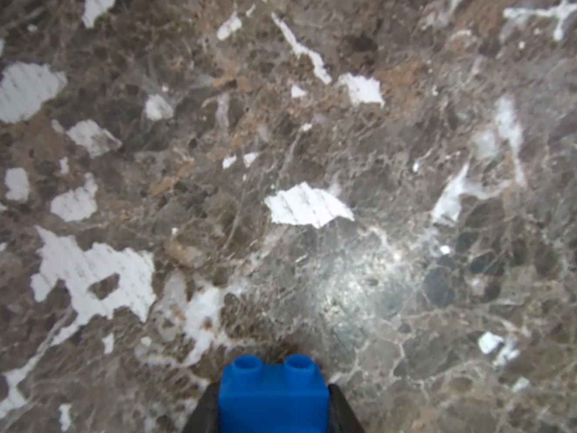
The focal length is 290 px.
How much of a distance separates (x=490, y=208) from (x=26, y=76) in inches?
5.89

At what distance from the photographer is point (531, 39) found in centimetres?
10.3

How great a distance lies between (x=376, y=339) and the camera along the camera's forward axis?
0.101 meters

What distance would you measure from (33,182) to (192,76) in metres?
0.056

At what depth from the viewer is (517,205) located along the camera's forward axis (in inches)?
4.13

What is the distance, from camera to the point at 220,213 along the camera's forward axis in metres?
0.092

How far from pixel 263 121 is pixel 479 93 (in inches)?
2.79

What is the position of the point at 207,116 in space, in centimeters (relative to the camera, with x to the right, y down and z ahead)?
(-2.5, -2.8, 9.0)

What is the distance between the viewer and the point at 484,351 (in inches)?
4.18

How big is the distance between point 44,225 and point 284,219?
0.073m

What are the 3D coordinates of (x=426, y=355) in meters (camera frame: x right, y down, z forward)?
(0.048, 0.046, 0.103)

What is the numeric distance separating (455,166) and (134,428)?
134 mm

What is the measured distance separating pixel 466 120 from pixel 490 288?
5.4 cm

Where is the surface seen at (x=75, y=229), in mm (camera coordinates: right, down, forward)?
(-65, 4, 86)

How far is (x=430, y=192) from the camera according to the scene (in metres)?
0.100

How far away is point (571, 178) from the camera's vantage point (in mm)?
107

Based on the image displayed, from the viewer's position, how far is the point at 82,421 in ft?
0.292

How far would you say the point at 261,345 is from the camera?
0.096 metres
